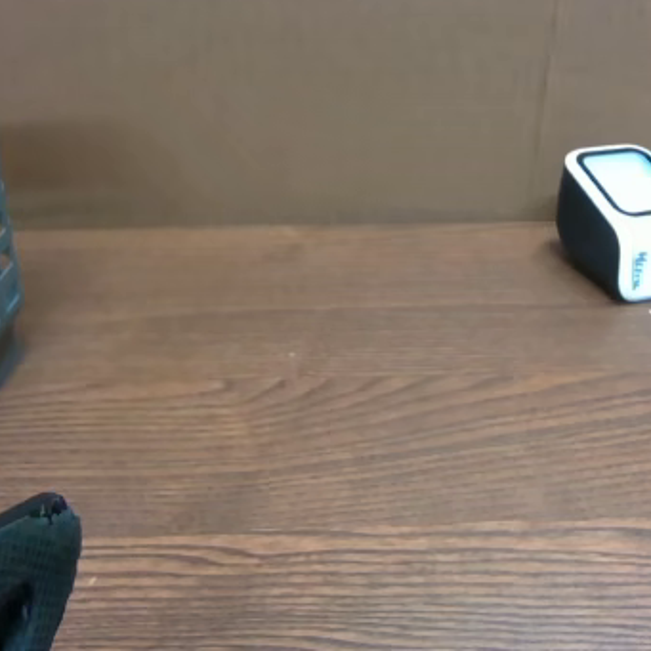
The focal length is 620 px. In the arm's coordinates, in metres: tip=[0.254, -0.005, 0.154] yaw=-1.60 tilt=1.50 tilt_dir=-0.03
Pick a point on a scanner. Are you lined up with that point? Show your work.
Scanner: at (638, 220)
Where the gripper would land, going straight down: below the image
Offset right in the image: about 0.188 m
Offset up in the image: about 0.376 m
Image right, in the arm's axes = (cos(yaw), sin(yaw)) = (cos(-1.60), sin(-1.60)) = (-0.029, -1.000)
Image up, in the arm's axes = (-sin(yaw), cos(yaw)) = (1.000, -0.029)
Move = offset right * image right + offset up * image up = 0.188 * (-0.029, -1.000) + 0.376 * (1.000, -0.029) = (0.371, -0.199) m
Goal = tip + move = (0.254, -0.005) + (0.371, -0.199) = (0.625, -0.204) m
Length of the move = sqrt(0.371^2 + (-0.199)^2) = 0.421 m
Lined up (within 0.02 m)? 0.421 >= 0.02, so no
